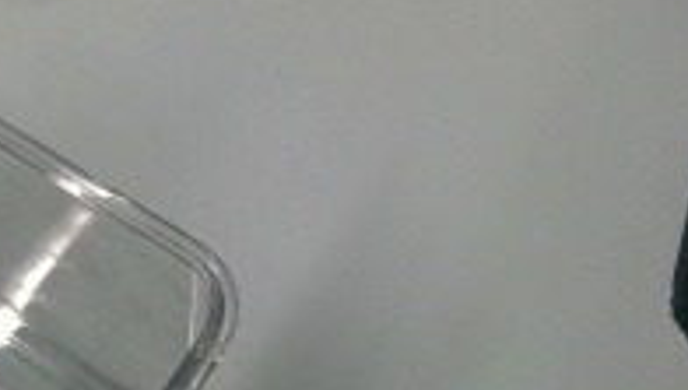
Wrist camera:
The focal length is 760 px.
Q: What distance separates the spot at pixel <465, 89> from the camera?
A: 9.2 inches
Q: What distance separates the spot at pixel <517, 293> from the camera?
A: 7.9 inches
Q: Which is nearer to the camera, would you say: the spot at pixel <33, 282> or the spot at pixel <152, 117>?
A: The spot at pixel <33, 282>
Q: Along the viewing direction, how far away is the spot at pixel <644, 68>?
A: 10.0 inches
Q: Is the gap between the camera and the spot at pixel <679, 191> smaller than 18 inches? Yes or no?
A: Yes
